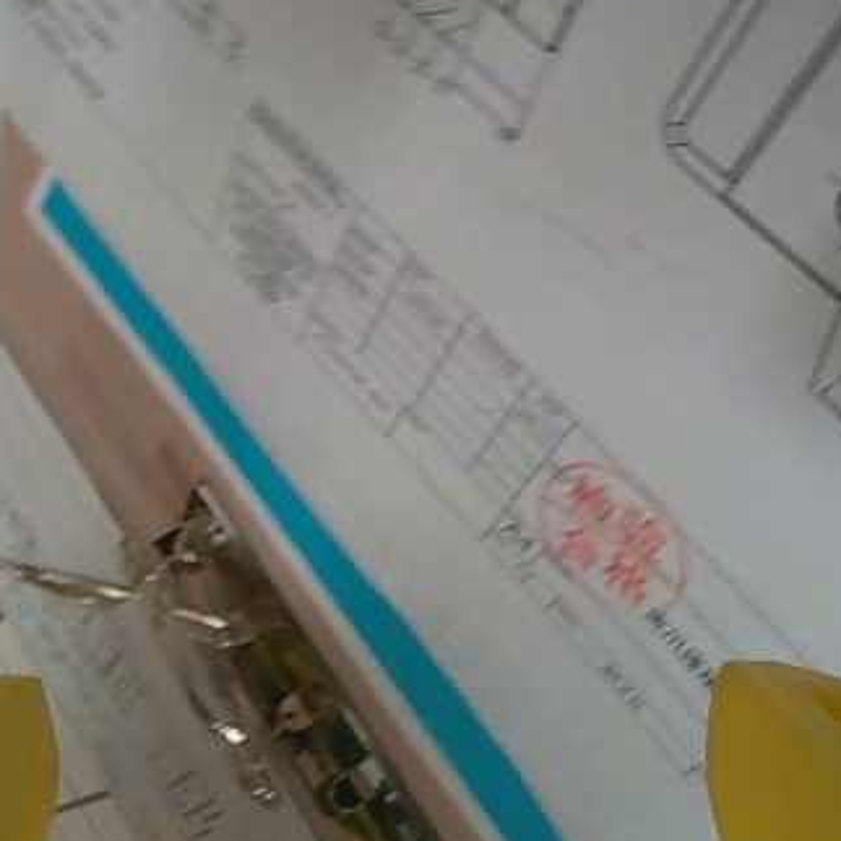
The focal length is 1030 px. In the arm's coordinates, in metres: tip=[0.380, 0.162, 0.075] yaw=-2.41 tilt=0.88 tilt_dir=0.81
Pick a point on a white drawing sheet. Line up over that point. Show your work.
White drawing sheet: pixel (628, 131)
Spot straight below the gripper: (742, 465)
Offset right in the image ≈ -0.022 m
Offset up in the image ≈ 0.037 m
Image right, in the arm's axes = (cos(yaw), sin(yaw)) = (cos(-2.41), sin(-2.41)) = (-0.744, -0.668)
Image up, in the arm's axes = (-sin(yaw), cos(yaw)) = (0.668, -0.744)
Move = offset right × image right + offset up × image up = -0.022 × (-0.744, -0.668) + 0.037 × (0.668, -0.744) = (0.041, -0.013) m
New position = tip + move = (0.380, 0.162) + (0.041, -0.013) = (0.421, 0.149) m
Length of the move = √(0.041² + (-0.013)²) = 0.043 m
Lined up already (within 0.02 m)? 0.043 ≥ 0.02, so no
